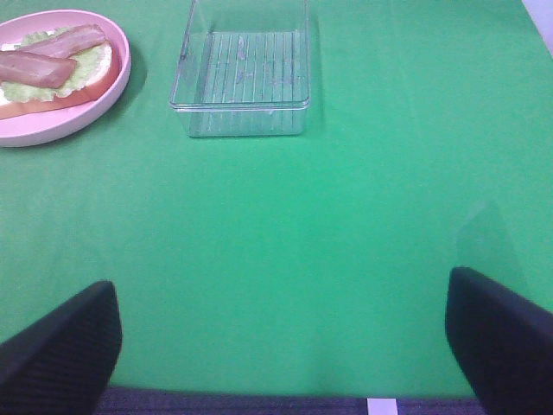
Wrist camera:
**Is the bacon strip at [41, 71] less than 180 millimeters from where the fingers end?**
No.

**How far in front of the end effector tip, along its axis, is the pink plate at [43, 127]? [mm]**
350

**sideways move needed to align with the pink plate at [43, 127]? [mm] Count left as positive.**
+234

